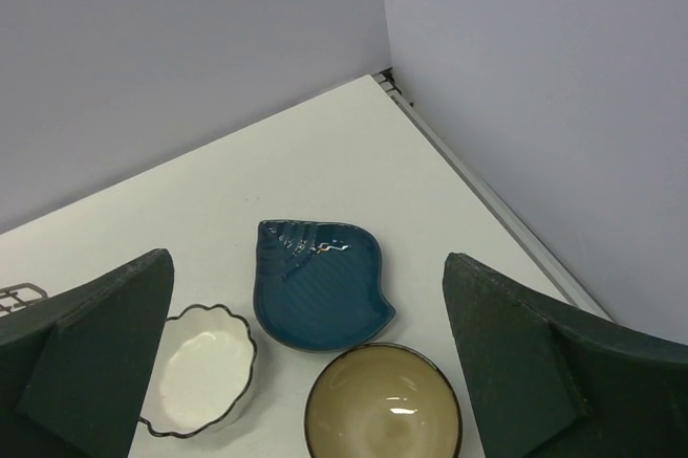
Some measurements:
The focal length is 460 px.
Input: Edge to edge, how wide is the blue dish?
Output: 0.150 m.
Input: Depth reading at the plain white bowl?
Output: 0.505 m.
